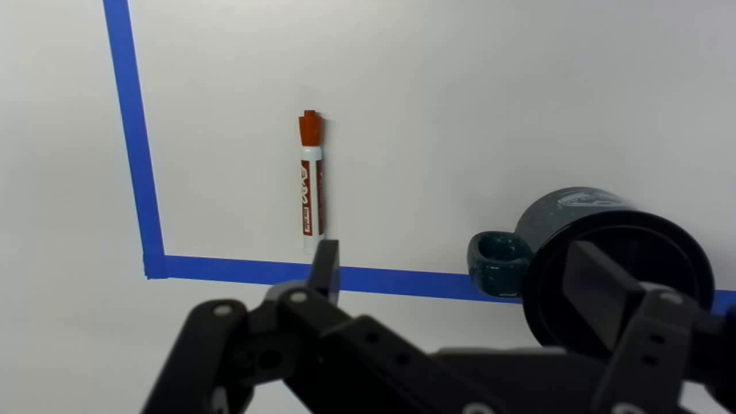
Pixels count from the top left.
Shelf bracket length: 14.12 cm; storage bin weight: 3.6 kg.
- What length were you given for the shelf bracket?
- 14.12 cm
- distance camera the marker near (310,183)
[inches]
- 13.9 inches.
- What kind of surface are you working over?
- A plain whitish surface
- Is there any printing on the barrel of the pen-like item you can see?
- Yes, its white barrel has a dark reddish-brown label with pale lettering.
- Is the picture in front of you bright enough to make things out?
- Yes, the scene is lit well enough to see things clearly, though the gripper looks very dark.
- Let me check the distance from the marker near (310,183) to pixel (513,301). [inches]
- 7.8 inches.
